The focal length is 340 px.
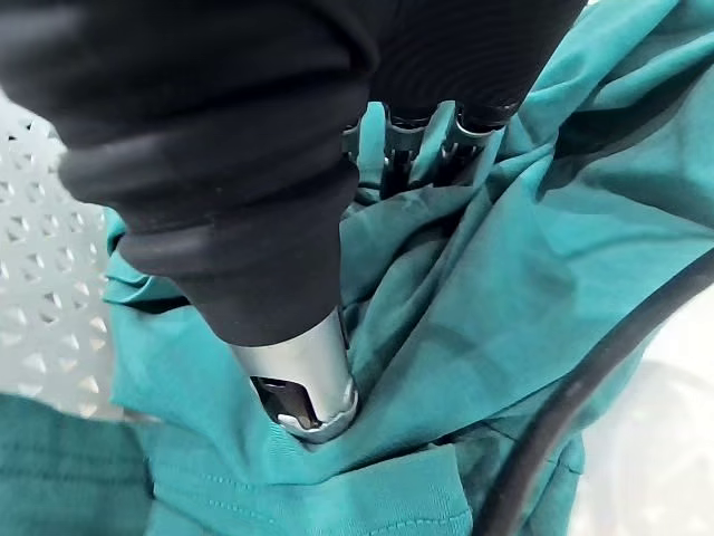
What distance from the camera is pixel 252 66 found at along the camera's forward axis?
36mm

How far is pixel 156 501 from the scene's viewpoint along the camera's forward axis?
101mm

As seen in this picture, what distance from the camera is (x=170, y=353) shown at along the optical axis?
105 millimetres

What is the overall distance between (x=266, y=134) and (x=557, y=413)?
88 mm

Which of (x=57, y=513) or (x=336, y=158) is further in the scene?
(x=57, y=513)

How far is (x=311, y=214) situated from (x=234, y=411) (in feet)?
0.25

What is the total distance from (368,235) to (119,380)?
92 millimetres

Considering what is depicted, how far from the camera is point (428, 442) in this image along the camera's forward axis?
0.290ft

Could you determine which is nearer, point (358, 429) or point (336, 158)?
point (336, 158)

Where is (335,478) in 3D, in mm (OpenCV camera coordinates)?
(-4, 52, 87)

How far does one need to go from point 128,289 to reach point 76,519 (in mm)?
70

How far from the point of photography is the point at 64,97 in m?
0.03

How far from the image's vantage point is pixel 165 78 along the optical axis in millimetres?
33

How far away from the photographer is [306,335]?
6.0 cm

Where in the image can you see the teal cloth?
(537,280)

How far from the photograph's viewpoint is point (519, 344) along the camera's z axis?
3.77 inches

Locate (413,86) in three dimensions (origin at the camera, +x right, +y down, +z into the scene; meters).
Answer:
(0.012, -0.037, 0.064)

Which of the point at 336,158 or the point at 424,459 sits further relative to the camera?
the point at 424,459
